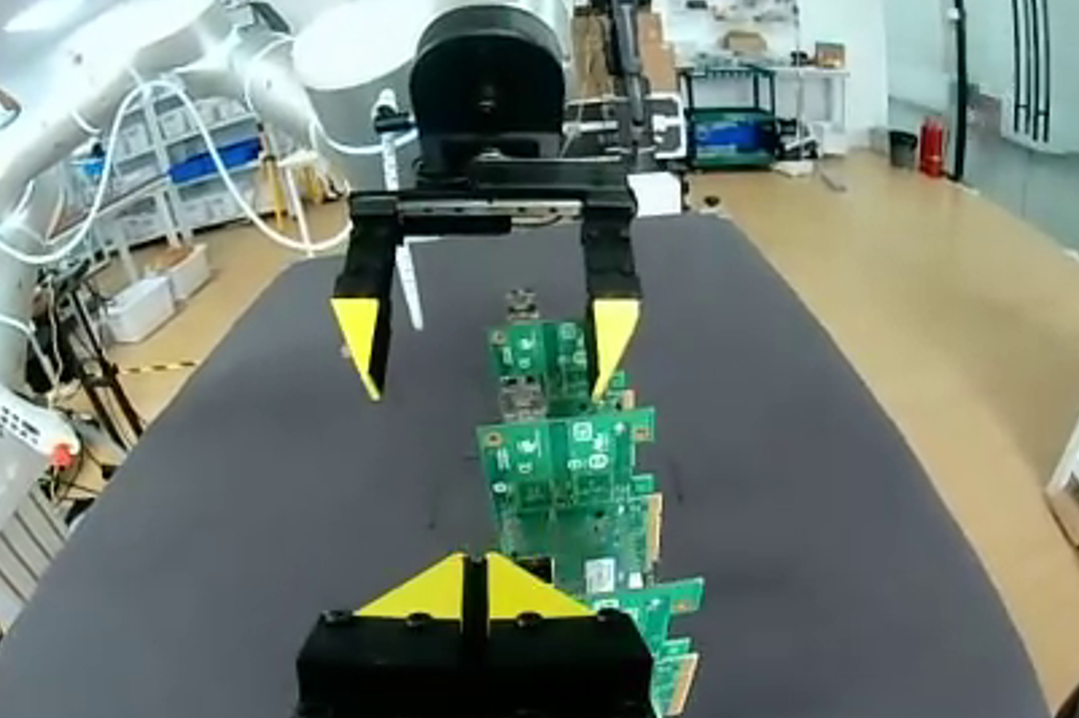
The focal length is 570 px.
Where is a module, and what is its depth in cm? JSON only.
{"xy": [577, 514], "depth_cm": 22.5}
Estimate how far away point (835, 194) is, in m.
2.878
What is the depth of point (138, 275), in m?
3.282
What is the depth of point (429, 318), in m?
0.627
